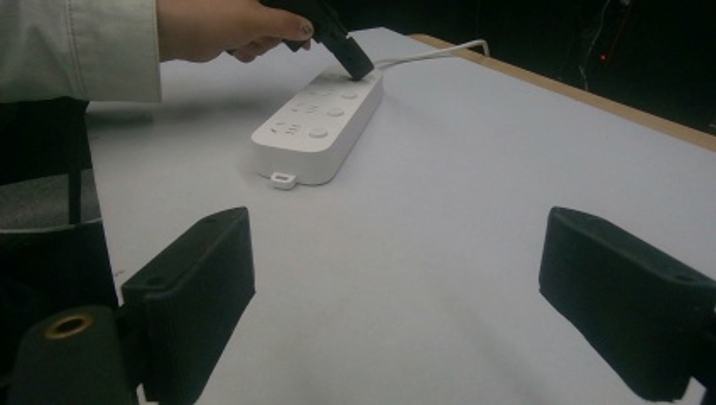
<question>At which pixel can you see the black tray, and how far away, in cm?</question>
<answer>Not in this picture.</answer>
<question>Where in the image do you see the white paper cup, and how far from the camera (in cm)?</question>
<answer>Not found.</answer>
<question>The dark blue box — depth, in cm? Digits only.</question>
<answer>No dark blue box in view.</answer>
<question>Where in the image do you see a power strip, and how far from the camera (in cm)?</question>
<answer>x=321, y=127, 30.5 centimetres</answer>
